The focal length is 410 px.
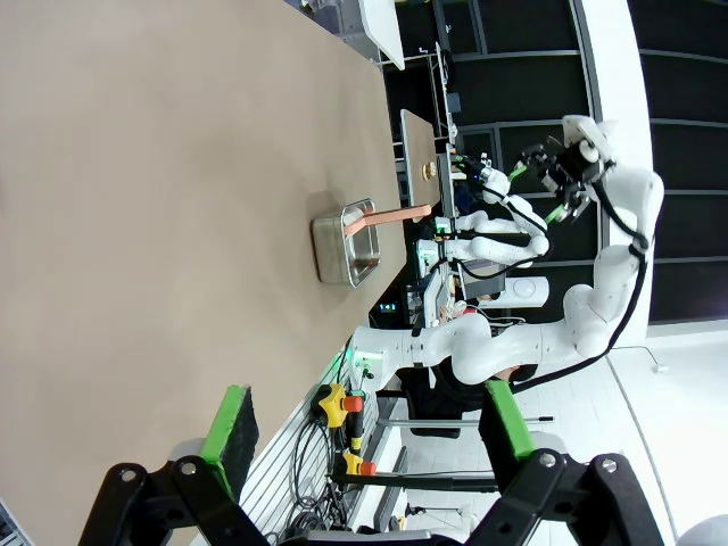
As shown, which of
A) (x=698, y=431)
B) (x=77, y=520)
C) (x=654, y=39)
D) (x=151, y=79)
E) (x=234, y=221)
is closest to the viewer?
(x=77, y=520)

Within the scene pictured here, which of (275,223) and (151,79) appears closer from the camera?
(151,79)

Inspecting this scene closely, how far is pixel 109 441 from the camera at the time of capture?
25.2cm

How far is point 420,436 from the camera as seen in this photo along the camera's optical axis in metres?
2.972

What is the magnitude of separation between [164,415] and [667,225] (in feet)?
16.140

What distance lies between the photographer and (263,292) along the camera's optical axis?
0.484 m

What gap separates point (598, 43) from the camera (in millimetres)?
3337

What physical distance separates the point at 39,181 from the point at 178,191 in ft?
0.481

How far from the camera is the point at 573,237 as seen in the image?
168.46 inches

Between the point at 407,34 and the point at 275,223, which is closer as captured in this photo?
the point at 275,223

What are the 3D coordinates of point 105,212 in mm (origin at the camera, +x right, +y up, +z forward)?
(-194, 51, 267)

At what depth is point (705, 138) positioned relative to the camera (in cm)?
325.3

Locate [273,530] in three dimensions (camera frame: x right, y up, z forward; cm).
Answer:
(-17.6, -49.3, 69.7)

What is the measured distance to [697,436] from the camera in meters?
2.252

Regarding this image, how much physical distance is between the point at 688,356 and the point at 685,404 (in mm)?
943

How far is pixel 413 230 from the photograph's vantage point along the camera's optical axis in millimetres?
2239

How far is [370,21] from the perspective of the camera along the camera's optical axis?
3.484 feet

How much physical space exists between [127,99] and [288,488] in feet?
2.507

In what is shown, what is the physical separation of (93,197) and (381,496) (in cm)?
129.7

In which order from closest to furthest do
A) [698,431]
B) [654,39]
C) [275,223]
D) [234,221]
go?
[234,221] < [275,223] < [698,431] < [654,39]

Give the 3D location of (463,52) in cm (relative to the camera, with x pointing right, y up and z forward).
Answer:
(115.1, 259.5, 414.3)

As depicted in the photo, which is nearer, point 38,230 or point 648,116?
point 38,230

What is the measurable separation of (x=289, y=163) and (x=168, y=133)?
0.240 metres
